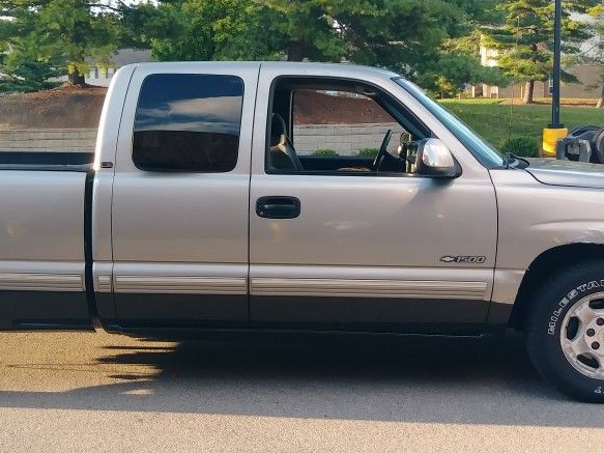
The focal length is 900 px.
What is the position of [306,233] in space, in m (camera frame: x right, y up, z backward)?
(0.02, -0.04, -5.10)

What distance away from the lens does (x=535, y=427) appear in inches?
193

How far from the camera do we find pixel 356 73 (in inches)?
211

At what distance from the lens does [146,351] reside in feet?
21.0

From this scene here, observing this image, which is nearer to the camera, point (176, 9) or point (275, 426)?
point (275, 426)

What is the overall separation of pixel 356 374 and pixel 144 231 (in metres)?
1.74

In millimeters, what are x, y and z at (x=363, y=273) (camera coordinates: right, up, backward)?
(345, -263, -5136)

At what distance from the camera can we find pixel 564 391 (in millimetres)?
5258

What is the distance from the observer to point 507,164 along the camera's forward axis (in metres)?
5.38

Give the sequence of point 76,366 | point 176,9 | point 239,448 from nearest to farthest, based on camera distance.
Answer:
point 239,448
point 76,366
point 176,9

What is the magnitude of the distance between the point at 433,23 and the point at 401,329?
1846cm

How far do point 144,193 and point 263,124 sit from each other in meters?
0.79

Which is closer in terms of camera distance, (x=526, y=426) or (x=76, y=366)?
(x=526, y=426)

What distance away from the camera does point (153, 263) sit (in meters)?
5.15

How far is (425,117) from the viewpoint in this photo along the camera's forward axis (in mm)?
5244

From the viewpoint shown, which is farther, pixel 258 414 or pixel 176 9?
pixel 176 9

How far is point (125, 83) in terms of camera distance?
17.3 ft

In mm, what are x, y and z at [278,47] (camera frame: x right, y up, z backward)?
(-642, 4814, -23975)

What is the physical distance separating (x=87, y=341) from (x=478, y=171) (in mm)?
3228

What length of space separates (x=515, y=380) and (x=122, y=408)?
2.45 metres

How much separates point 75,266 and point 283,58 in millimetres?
21339

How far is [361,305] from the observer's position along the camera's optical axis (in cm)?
518

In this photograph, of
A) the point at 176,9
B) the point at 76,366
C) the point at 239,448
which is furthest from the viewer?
the point at 176,9
